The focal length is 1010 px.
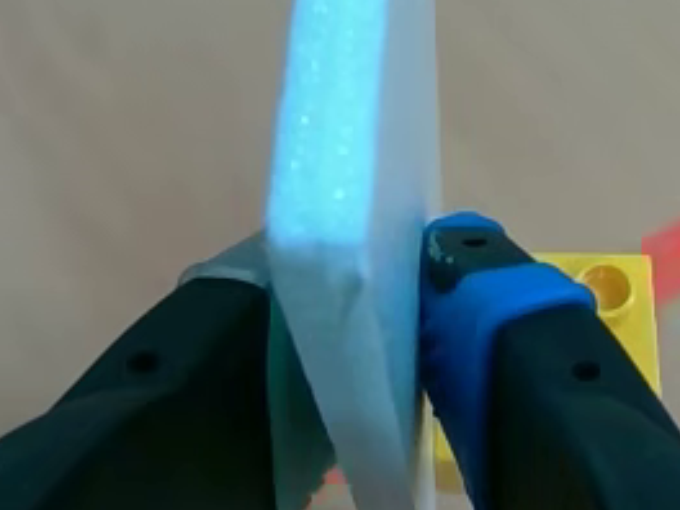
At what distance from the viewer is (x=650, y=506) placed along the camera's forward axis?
71mm

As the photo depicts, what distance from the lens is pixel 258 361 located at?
4.24 inches

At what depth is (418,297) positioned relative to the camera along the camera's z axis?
0.114 m

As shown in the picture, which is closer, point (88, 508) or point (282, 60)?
point (88, 508)

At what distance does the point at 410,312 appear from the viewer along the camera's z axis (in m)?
0.108

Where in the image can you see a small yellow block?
(619, 297)

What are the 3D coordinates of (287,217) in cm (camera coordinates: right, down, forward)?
(-0.4, -0.3, 7.4)

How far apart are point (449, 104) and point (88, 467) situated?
253mm

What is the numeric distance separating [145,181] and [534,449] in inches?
8.93

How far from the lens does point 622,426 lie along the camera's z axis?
0.080m

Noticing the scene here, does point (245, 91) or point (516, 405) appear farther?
point (245, 91)

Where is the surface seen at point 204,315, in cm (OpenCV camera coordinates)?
(-1.3, 0.6, 10.5)

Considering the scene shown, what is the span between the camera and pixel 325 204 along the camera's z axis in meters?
0.074

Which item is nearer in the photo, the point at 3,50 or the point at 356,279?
the point at 356,279

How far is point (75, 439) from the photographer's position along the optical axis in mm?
84

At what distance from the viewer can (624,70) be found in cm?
33.1

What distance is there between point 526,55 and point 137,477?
274mm
